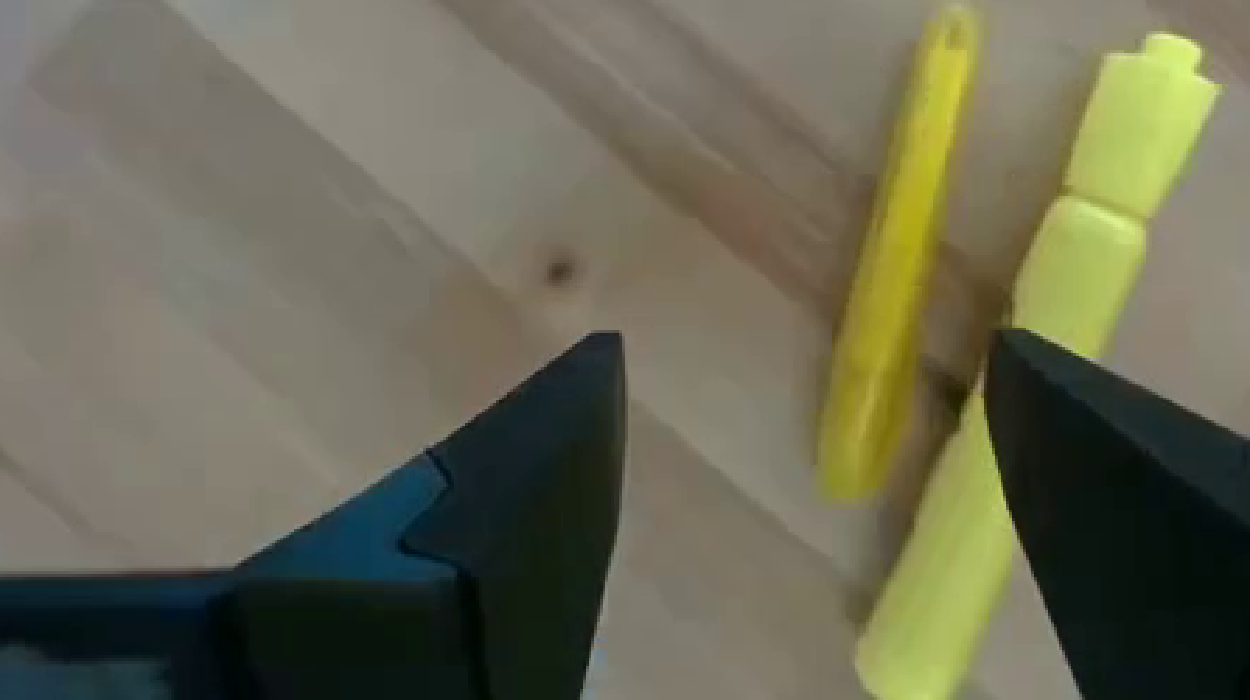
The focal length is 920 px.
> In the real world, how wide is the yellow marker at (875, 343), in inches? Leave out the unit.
0.5
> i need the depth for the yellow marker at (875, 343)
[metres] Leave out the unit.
0.158
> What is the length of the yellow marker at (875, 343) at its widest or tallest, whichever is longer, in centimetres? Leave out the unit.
9.0
